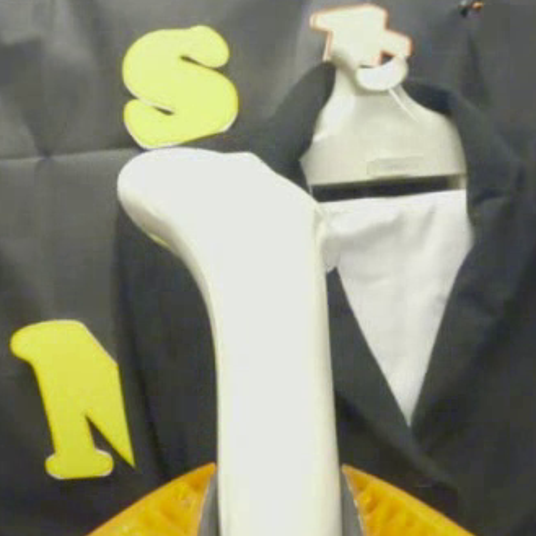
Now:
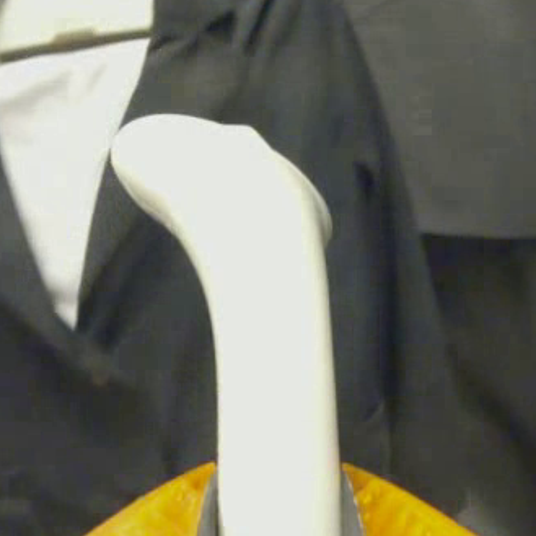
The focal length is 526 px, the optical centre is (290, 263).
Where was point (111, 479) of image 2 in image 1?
out of view
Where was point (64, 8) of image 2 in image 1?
[378, 149]
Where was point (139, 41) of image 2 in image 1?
[454, 188]
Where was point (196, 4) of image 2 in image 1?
[503, 158]
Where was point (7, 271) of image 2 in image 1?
[382, 400]
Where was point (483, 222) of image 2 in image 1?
out of view
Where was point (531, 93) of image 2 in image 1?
out of view
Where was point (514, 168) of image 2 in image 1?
out of view
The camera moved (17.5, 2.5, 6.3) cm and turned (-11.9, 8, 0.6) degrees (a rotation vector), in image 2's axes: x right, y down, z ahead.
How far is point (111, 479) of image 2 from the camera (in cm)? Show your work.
Same point in image 1: out of view, so can't triangulate
Depth ≈ 31.4 cm
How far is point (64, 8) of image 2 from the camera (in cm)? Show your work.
Same point in image 1: (378, 149)
Lens distortion: too large to triangulate
Depth ≈ 30.6 cm
